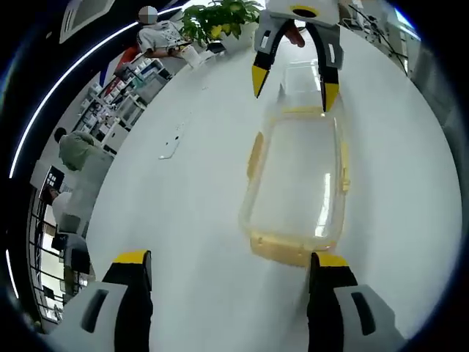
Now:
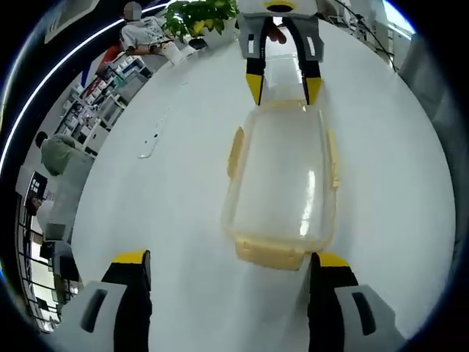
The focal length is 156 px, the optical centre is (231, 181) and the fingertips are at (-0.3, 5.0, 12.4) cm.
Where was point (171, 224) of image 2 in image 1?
[189, 223]
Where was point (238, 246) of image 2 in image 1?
[253, 241]
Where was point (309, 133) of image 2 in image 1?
[324, 138]
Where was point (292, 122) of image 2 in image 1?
[309, 129]
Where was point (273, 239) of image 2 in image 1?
[285, 236]
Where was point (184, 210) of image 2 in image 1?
[202, 209]
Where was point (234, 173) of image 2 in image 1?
[253, 173]
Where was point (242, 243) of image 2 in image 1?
[257, 239]
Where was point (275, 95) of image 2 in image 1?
[293, 102]
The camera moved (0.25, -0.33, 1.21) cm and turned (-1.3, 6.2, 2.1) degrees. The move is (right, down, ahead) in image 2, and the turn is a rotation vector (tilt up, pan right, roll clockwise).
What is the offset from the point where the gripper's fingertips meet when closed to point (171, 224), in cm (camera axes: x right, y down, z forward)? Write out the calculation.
In image 1: (189, 223)
Lens distortion: small
With the camera's turn undone = (189, 223) rotated by (1.3, -6.2, -2.1) degrees = (172, 223)
Parallax in x = 172 - 171 = 1 px, too small to triangulate
Depth by eye ≈ 18.9 cm
Right of the camera ≈ -7.9 cm
Down from the camera ≈ 5.6 cm
Offset = (right, down, depth) - fingertips = (-7.9, 5.6, 18.9) - (-0.3, 5.0, 12.4) = (-7.6, 0.6, 6.5) cm
Between the fingers? no
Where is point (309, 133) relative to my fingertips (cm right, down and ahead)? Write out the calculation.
In image 1: (324, 138)
Lens distortion: too large to triangulate
Depth by eye ≈ 16.3 cm
Right of the camera ≈ 9.3 cm
Down from the camera ≈ -5.8 cm
Offset = (right, down, depth) - fingertips = (9.3, -5.8, 16.3) - (-0.3, 5.0, 12.4) = (9.6, -10.8, 3.9) cm
Between the fingers? no
